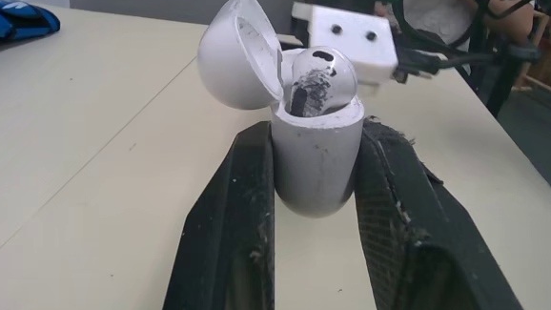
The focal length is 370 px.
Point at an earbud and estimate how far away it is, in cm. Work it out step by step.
Position in the image: (325, 83)
Edge pixels: (293, 82), (357, 82)
Span in the image = 357 - 293 = 64 px
Physical span: about 1.4 cm
Depth = focal length * physical span / span in the image = 370 * 1.4 / 64 = 8.1 cm
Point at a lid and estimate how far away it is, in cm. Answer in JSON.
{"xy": [240, 51], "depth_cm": 7.9}
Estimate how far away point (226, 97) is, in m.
0.086
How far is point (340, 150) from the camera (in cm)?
7.7
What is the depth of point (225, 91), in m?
0.084
